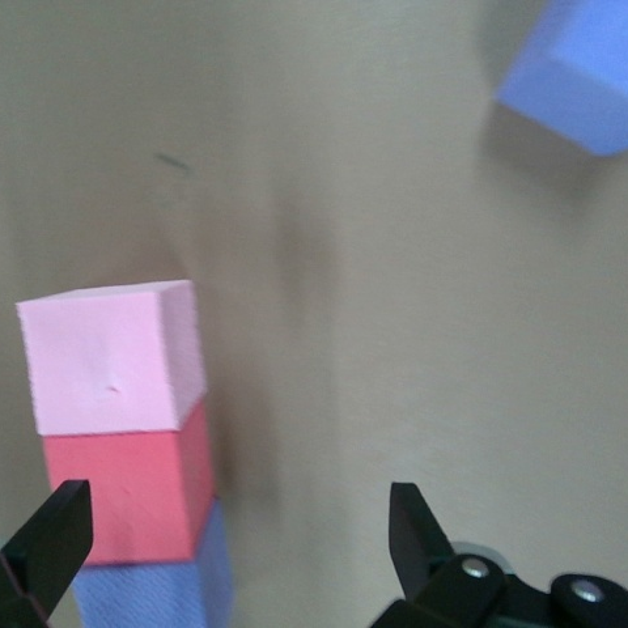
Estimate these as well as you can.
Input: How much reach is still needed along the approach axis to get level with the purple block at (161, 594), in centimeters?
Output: 4.9 centimeters
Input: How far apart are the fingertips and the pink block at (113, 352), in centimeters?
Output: 8.5 centimeters
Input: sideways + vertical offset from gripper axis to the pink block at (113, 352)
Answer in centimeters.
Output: left 5.5 centimeters and up 4.5 centimeters
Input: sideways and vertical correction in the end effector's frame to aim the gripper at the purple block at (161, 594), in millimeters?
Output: left 38 millimeters and down 62 millimeters
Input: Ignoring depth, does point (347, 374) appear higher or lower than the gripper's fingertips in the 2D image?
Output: higher
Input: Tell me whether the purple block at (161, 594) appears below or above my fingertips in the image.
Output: below
